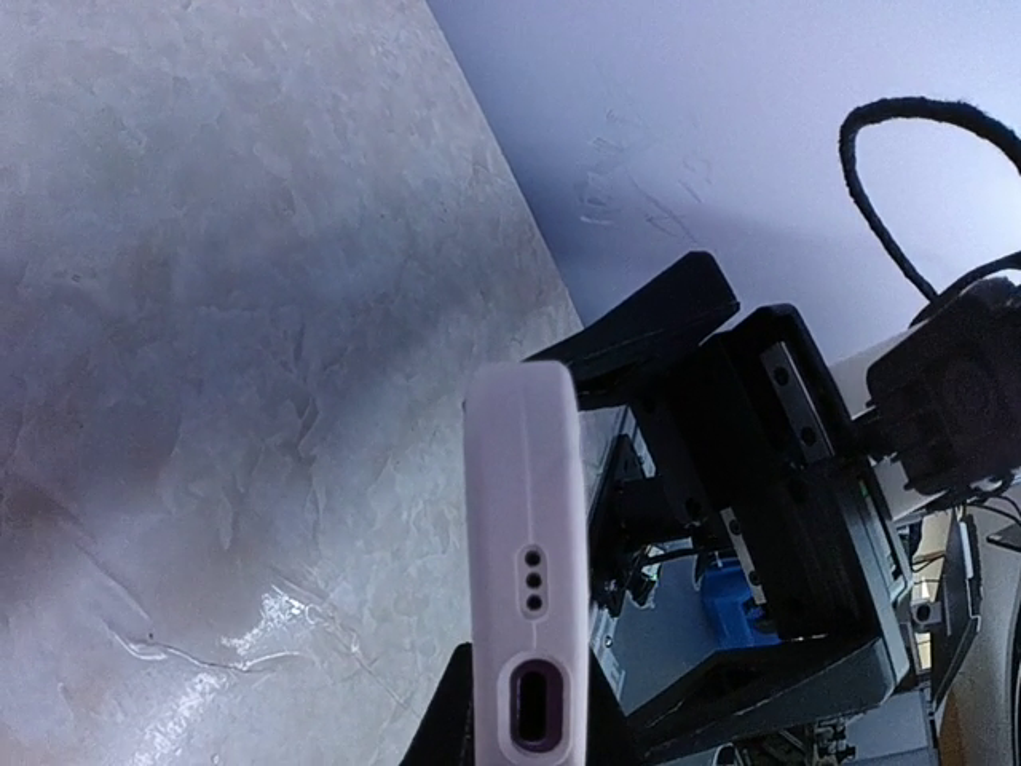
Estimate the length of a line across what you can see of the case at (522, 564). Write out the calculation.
Physical size ≈ 1.2 cm
Edges: (469, 566), (585, 562)
Size in pixels = √((585 − 469)² + (566 − 562)²) = 116 px
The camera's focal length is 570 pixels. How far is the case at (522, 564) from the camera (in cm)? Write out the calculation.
Depth = focal length × physical size / size in pixels = 570 × 1.2 / 116 = 5.9 cm
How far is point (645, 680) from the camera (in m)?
0.479
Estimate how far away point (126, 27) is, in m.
0.175
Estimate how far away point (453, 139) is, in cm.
43.5
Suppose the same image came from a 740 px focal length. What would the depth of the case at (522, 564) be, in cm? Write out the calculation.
Depth = focal length × physical size / size in pixels = 740 × 1.2 / 116 = 7.7 cm
